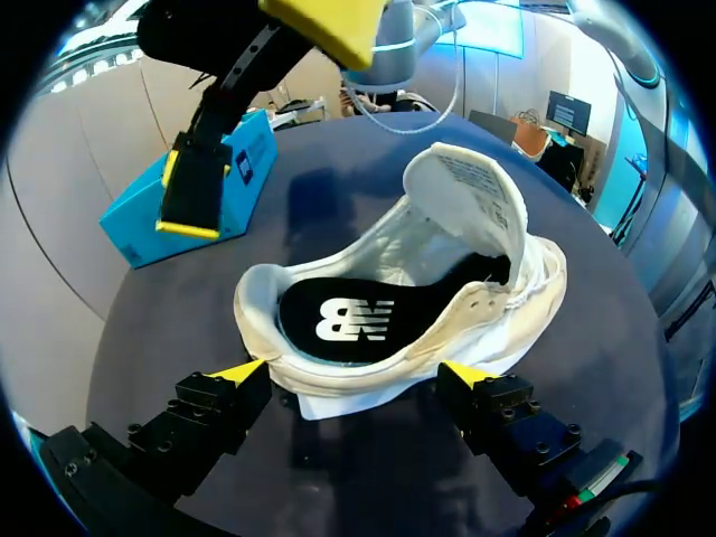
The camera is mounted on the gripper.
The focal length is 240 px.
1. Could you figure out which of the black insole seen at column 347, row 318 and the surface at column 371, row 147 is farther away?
The surface at column 371, row 147.
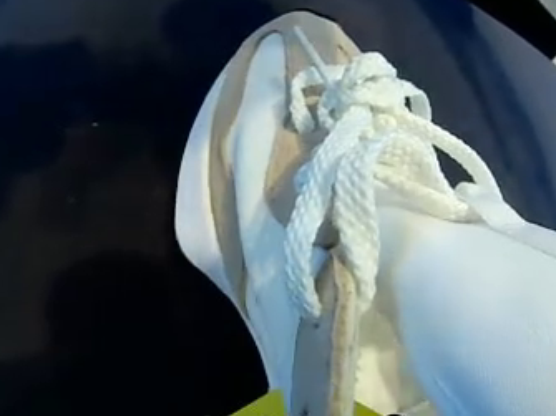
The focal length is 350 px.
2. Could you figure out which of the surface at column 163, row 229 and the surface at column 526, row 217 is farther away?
The surface at column 526, row 217.
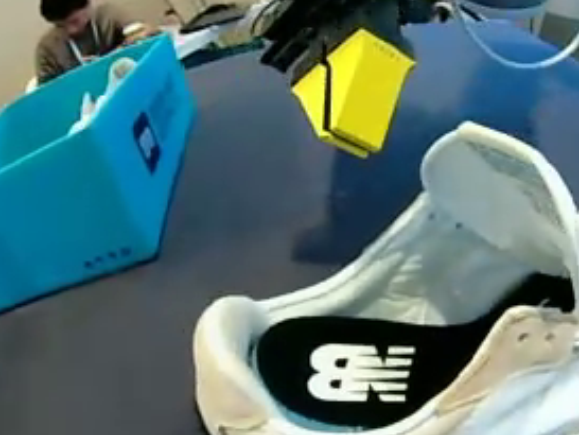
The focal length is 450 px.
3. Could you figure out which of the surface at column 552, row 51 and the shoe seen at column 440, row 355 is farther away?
The surface at column 552, row 51.
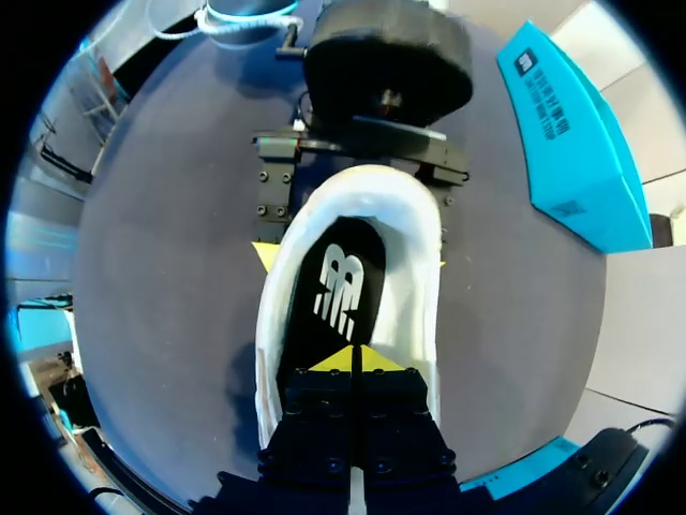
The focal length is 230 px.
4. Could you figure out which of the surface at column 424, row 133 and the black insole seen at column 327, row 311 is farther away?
The black insole seen at column 327, row 311.
